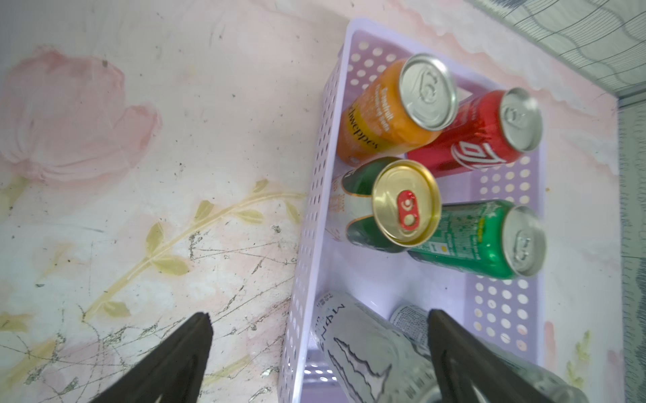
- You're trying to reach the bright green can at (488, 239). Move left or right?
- Right
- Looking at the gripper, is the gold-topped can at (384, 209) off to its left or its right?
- Right
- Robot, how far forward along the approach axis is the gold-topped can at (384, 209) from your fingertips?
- 6 centimetres
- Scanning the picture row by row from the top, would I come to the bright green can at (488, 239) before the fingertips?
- Yes
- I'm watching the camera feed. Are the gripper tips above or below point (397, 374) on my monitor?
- Above
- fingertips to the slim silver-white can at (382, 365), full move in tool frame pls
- 4 centimetres to the right / 5 centimetres down / 1 centimetre forward
